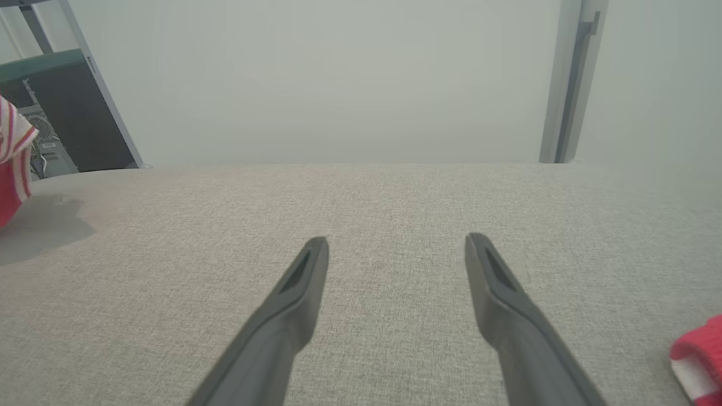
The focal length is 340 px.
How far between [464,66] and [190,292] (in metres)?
0.576

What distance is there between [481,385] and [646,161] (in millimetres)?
708

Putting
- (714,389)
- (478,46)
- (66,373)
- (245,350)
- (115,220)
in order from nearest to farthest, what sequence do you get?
(245,350), (714,389), (66,373), (115,220), (478,46)

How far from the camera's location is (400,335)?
189 mm

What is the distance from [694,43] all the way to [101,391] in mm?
854

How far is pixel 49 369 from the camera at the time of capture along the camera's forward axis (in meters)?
0.208

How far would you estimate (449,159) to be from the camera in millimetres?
713

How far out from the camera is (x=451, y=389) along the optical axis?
159 millimetres

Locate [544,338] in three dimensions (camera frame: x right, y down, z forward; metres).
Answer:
(0.038, 0.028, 0.065)

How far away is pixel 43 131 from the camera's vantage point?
3.903 feet

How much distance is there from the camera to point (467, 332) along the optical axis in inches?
7.28

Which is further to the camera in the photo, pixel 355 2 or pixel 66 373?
pixel 355 2

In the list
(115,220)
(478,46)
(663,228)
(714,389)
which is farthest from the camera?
(478,46)

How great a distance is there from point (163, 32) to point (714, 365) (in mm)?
903

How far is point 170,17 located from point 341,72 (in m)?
0.350

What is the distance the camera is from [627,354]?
0.522ft

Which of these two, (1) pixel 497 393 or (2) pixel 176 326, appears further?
(2) pixel 176 326

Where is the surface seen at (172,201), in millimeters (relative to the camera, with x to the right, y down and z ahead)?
(-204, -1, 386)

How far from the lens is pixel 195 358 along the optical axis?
19.8 cm

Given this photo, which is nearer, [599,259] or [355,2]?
[599,259]

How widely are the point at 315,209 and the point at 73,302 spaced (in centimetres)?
19.1

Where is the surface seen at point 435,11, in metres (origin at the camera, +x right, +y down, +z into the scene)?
(0.128, -0.331, 0.583)

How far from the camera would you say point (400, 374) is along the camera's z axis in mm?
170
